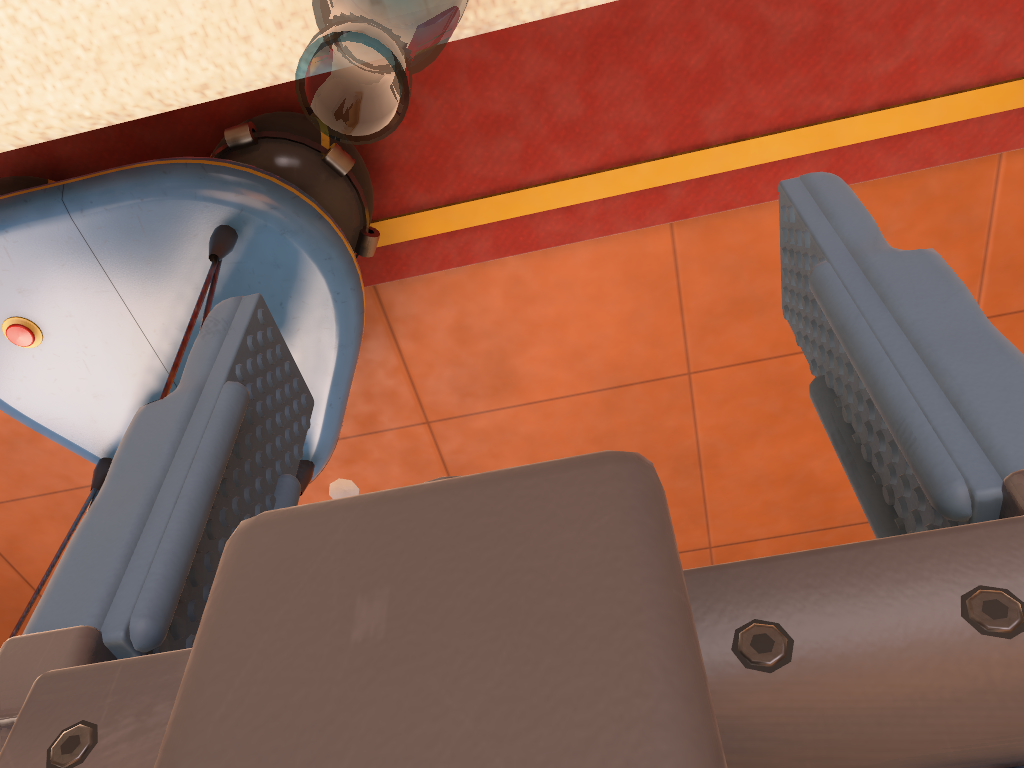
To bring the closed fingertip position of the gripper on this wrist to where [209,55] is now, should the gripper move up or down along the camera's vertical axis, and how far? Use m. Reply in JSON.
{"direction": "up", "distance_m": 0.132}

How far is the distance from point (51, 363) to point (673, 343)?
3.069 ft

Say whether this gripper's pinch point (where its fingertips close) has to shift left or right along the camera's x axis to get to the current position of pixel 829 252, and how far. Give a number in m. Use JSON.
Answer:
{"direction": "right", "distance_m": 0.045}

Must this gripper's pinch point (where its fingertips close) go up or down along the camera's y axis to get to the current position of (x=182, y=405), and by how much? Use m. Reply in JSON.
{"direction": "down", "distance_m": 0.019}

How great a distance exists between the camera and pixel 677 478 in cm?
161.2

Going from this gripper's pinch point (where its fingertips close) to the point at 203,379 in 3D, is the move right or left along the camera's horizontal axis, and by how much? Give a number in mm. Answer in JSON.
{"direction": "left", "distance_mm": 53}

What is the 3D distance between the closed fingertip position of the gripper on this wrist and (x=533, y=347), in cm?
125.1

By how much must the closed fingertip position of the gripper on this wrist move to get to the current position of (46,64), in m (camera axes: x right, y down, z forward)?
(-0.212, -0.128, 0.215)

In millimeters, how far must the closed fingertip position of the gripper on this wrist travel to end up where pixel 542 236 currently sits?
1117

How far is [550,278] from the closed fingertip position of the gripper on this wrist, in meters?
1.176

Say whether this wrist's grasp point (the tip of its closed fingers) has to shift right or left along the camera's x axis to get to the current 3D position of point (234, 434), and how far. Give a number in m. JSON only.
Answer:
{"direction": "left", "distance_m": 0.045}

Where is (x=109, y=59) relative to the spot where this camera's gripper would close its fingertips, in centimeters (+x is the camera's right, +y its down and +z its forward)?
(-18.3, -13.0, 21.4)

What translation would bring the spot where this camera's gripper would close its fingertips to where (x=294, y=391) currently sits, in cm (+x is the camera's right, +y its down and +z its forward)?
(-4.5, 1.7, 0.4)

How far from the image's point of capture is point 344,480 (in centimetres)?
6.1

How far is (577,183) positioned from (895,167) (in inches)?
18.13

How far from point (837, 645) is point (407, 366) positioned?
1.379 m

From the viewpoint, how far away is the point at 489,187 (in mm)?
1202

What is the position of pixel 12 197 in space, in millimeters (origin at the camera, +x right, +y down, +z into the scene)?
(-574, -214, 949)

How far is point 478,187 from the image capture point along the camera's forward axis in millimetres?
1202

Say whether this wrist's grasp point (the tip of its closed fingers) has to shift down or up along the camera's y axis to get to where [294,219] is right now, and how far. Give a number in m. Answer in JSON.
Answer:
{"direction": "up", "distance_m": 0.174}
